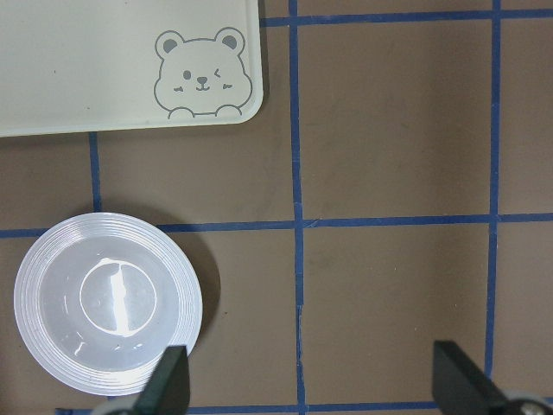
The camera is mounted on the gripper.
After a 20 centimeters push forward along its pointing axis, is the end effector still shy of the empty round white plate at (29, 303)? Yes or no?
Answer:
Yes
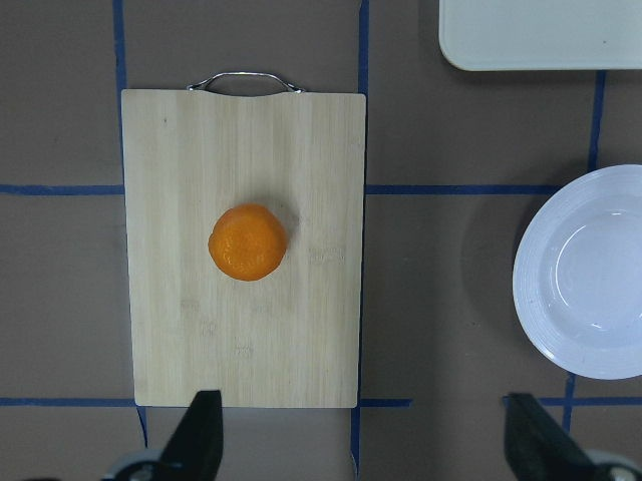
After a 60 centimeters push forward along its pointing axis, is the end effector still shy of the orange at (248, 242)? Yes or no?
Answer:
No
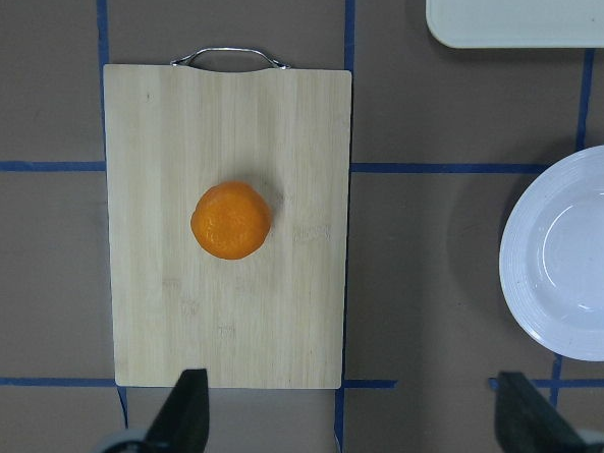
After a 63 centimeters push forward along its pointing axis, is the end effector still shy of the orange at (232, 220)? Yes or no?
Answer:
No
